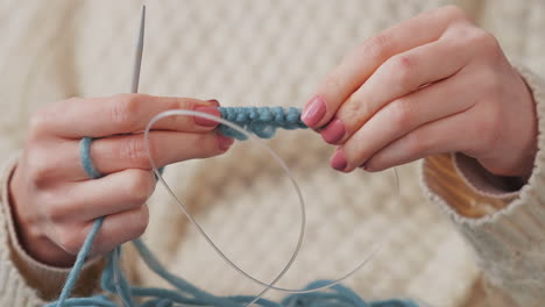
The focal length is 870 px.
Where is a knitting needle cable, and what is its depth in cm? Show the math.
Pixel: (301, 207)
Edge pixels: (149, 121), (342, 279)
Span in the image = √((342 - 149)² + (279 - 121)²) = 249 px
True span ≈ 15.0 cm
Distance = focal length · true span / span in the image = 870 · 15.0 / 249 = 52.4 cm
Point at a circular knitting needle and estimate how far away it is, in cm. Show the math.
Pixel: (139, 54)
Edge pixels: (134, 92), (144, 6)
Span in the image = √((144 - 134)² + (92 - 6)²) = 87 px
True span ≈ 4.3 cm
Distance = focal length · true span / span in the image = 870 · 4.3 / 87 = 43.0 cm
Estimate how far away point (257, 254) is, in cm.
53.2
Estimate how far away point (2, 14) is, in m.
0.630
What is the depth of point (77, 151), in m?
0.427
